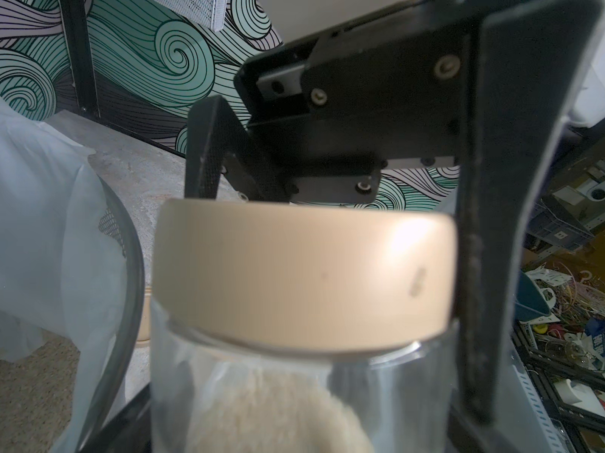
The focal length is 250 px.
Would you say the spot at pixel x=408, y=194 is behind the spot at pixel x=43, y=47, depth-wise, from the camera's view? Yes.
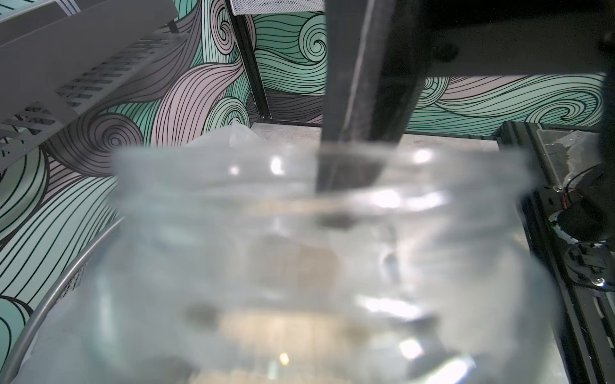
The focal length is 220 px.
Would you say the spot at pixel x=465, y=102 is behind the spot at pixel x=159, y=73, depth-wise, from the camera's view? Yes.
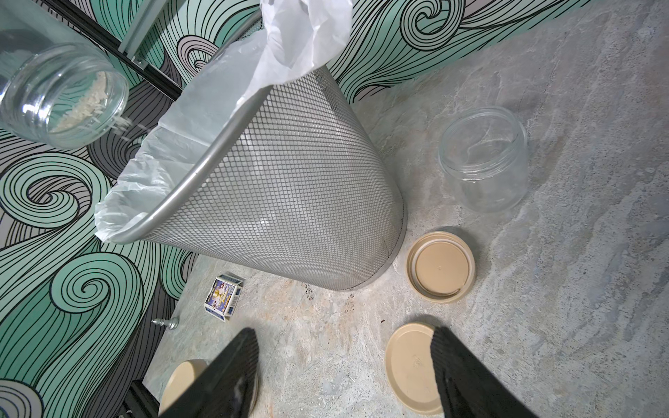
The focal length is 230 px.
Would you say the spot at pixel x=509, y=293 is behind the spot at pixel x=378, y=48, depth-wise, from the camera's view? No.
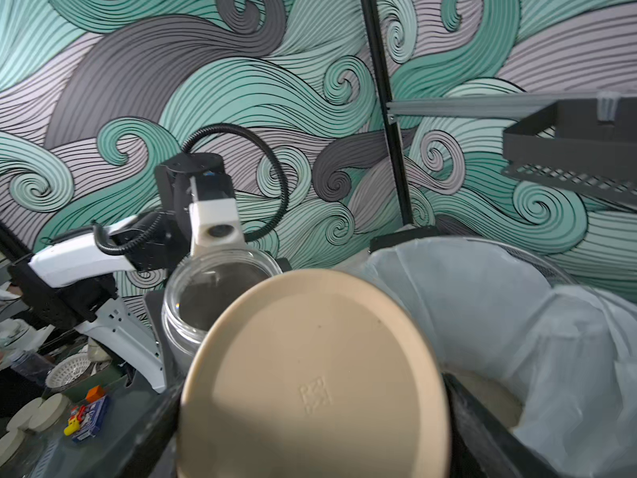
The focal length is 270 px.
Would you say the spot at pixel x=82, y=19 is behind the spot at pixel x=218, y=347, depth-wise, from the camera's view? Yes.
